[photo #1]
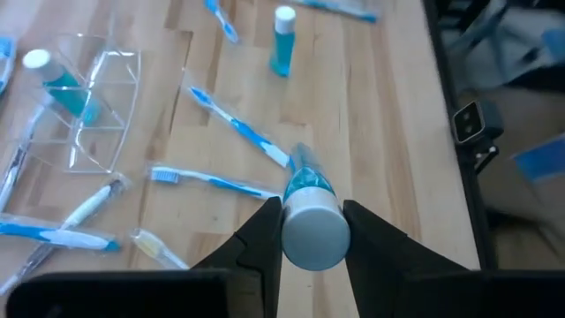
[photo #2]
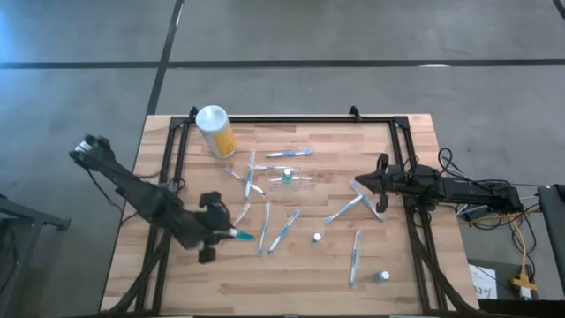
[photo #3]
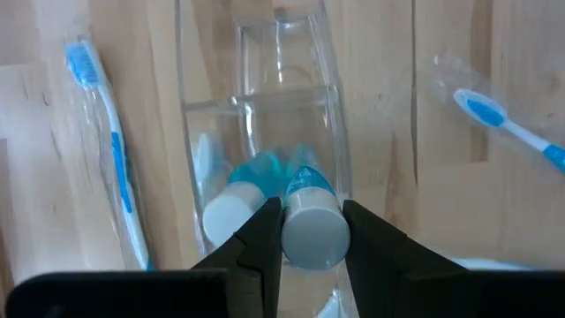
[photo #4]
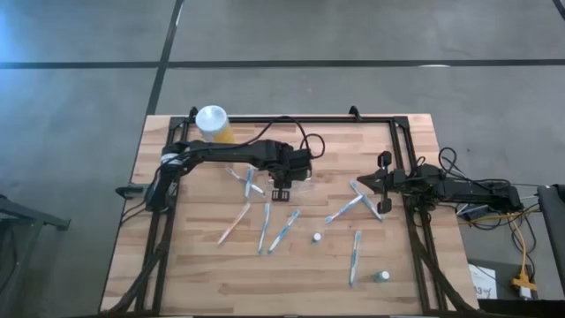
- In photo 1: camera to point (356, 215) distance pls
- around 0.091 m
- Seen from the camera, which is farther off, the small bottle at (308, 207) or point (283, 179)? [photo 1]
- point (283, 179)
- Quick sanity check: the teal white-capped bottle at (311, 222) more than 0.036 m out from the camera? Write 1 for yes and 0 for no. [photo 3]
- 1
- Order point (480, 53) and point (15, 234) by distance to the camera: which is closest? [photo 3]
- point (480, 53)
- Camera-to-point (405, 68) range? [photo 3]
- around 0.172 m
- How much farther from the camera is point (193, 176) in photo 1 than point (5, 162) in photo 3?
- 0.098 m
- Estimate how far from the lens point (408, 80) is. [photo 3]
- around 0.173 m
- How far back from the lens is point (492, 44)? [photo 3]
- around 0.164 m
